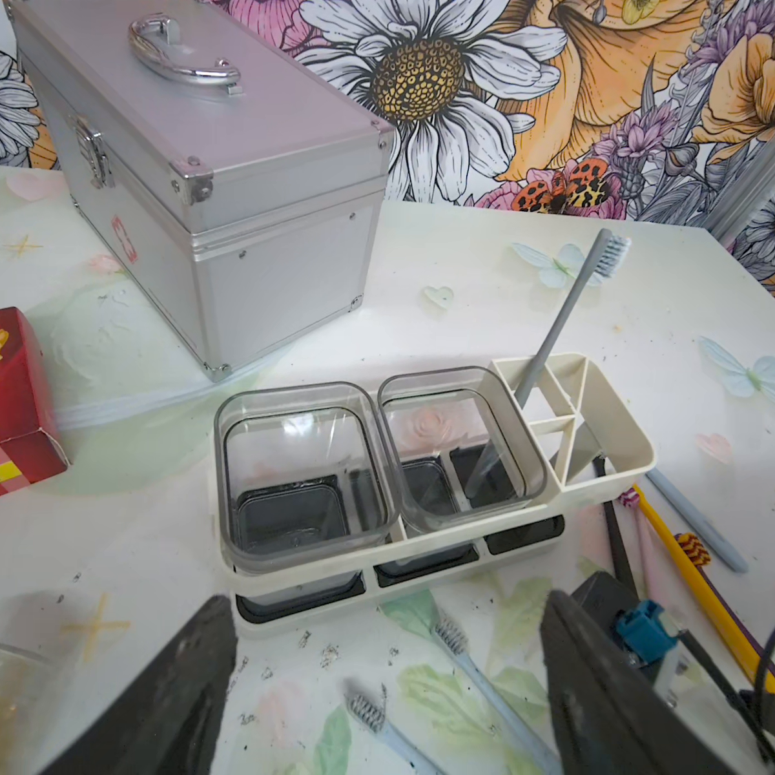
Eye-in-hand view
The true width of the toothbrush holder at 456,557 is 0.128m.
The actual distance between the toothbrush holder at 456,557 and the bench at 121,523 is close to 0.209m.
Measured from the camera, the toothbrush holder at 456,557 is 0.279m away.
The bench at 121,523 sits 0.268m from the camera.
